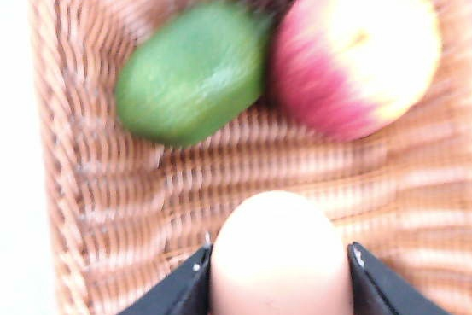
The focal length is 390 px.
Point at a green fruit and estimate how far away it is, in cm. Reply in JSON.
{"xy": [196, 73], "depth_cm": 16.8}
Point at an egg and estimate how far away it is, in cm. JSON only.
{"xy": [282, 293], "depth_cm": 9.5}
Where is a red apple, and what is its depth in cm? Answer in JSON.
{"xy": [357, 45], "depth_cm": 16.0}
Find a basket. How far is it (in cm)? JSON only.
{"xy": [422, 190], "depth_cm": 20.3}
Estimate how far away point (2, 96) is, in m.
0.222
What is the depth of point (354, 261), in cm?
11.2
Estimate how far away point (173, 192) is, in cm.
21.3
